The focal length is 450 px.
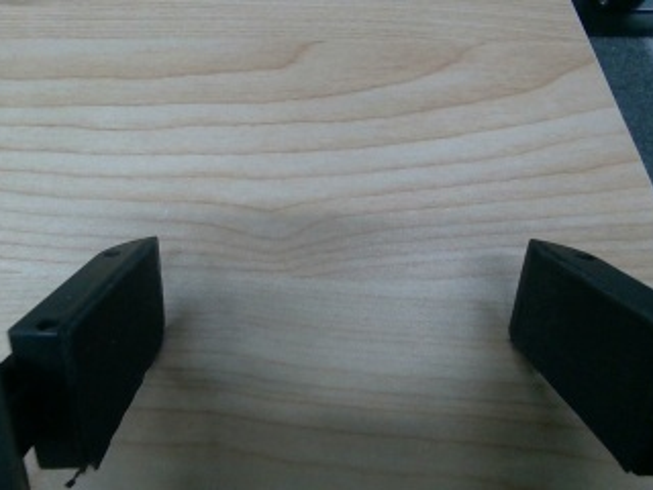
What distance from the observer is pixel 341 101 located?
13.6 centimetres

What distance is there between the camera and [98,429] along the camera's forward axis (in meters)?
0.064

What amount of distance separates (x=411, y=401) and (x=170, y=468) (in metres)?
0.052

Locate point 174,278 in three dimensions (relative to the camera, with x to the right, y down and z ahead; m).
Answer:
(-0.037, 0.008, 0.106)

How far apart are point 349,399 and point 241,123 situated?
8.3cm

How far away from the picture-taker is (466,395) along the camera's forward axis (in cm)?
9.9

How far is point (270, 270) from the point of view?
10.9 cm

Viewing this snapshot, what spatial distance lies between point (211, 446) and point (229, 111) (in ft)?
0.302

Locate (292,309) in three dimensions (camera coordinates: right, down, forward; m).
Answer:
(-0.008, 0.015, 0.105)

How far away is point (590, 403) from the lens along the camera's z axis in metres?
0.075

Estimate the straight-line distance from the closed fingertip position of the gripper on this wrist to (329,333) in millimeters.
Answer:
17

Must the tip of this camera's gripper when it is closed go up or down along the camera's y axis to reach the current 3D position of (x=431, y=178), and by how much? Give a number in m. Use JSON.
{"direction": "up", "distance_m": 0.025}

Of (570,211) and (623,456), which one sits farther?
(570,211)

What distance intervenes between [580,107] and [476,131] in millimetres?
35

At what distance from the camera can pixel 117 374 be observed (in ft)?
0.226

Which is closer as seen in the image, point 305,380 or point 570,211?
point 305,380

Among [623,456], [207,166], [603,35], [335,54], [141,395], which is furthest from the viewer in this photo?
[603,35]

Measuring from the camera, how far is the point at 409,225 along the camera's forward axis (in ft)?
0.384

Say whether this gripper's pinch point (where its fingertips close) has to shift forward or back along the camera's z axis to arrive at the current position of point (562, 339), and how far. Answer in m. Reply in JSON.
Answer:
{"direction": "back", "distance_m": 0.033}

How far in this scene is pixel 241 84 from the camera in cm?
13.7

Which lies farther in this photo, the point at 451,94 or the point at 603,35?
the point at 603,35

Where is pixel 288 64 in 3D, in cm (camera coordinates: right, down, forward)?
(-1.2, -5.8, 14.3)

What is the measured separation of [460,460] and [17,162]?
136 millimetres

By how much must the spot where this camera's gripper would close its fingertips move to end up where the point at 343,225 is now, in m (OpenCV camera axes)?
(0.004, -0.011, 0.003)

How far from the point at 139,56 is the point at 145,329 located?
0.103 meters

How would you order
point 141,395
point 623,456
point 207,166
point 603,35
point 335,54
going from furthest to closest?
point 603,35
point 335,54
point 207,166
point 141,395
point 623,456

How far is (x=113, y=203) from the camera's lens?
11.5 cm
